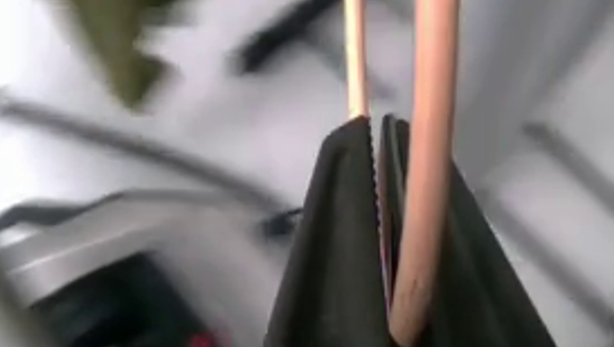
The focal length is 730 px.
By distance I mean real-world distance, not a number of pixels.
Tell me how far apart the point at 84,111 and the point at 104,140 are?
6.7cm

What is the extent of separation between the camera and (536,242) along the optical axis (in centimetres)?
108.7

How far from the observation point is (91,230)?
85.7 centimetres

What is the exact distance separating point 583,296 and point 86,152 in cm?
79.6

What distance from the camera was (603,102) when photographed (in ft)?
3.778

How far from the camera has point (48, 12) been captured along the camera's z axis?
126.5 centimetres

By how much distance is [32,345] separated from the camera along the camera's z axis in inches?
16.16

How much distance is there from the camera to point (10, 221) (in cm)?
89.0

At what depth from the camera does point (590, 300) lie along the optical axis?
1052 mm

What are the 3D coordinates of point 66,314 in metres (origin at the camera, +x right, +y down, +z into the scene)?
(-0.282, 0.164, 0.862)

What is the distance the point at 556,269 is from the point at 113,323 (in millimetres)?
632

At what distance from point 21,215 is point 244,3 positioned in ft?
1.808

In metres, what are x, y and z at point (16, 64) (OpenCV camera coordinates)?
(-0.490, -0.186, 1.236)

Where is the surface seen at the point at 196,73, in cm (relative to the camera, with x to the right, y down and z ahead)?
(-18.3, -16.9, 122.2)

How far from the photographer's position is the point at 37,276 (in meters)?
0.833

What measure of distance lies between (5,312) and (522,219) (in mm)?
849

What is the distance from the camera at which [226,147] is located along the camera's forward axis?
3.865 feet
